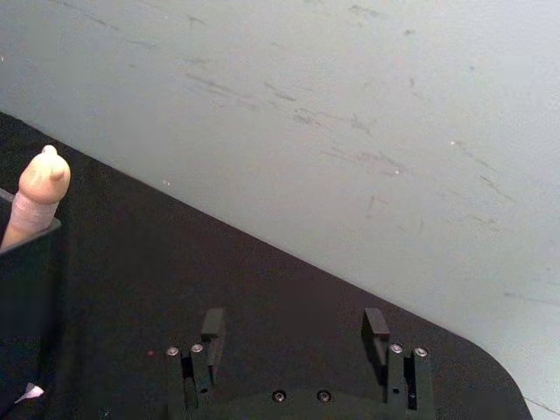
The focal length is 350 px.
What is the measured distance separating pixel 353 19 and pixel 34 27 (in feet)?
1.34

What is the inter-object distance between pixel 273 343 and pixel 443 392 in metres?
0.17

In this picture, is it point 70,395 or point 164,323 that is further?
point 164,323

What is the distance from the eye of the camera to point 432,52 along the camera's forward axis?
0.33 meters

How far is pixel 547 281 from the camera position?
380mm

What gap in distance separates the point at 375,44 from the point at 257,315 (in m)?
0.29

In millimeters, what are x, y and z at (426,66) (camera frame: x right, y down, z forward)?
(146, -143, 338)

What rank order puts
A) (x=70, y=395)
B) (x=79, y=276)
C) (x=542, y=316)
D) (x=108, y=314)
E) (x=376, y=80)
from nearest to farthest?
(x=70, y=395) < (x=108, y=314) < (x=79, y=276) < (x=376, y=80) < (x=542, y=316)

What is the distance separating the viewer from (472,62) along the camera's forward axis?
32.6cm

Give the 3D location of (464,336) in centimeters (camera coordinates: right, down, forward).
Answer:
(23.6, 16.0, 43.3)

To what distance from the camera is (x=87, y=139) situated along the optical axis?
1.583 feet

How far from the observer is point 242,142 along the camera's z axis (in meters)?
0.42

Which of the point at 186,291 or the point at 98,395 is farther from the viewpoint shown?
the point at 186,291

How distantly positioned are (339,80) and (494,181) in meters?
0.19

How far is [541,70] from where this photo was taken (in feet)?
1.03

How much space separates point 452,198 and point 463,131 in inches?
2.83

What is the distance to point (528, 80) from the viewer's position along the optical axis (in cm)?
31.9

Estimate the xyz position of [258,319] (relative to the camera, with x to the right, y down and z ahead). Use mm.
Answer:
(-19, 104, 328)

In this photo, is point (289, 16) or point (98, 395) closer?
point (98, 395)

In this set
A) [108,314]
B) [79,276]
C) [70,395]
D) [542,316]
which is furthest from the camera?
[542,316]

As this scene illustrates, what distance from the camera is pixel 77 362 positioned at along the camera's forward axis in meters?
0.24

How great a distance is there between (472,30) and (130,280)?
39.3 centimetres

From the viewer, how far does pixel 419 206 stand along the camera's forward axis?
389 millimetres
